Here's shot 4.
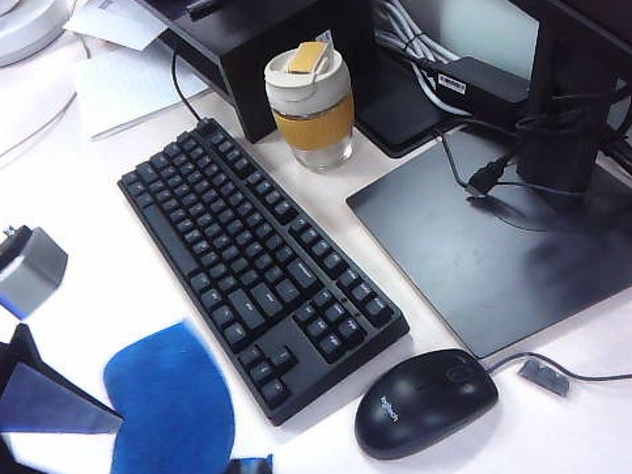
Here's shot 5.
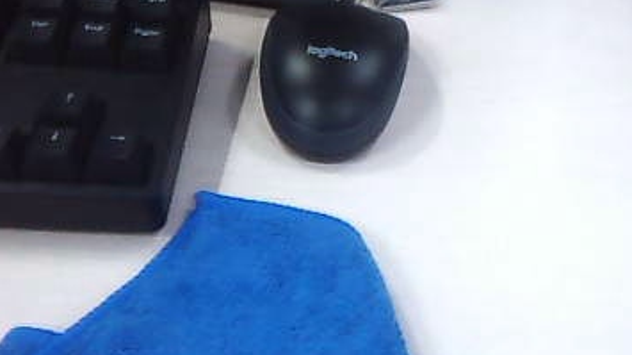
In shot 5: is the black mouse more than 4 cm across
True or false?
true
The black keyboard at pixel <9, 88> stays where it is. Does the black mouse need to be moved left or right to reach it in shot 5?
left
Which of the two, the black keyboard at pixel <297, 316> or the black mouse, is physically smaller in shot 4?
the black mouse
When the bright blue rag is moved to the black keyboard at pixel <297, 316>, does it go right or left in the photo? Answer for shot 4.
right
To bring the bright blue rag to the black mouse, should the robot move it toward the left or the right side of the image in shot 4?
right
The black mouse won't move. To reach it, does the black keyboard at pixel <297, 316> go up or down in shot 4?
down
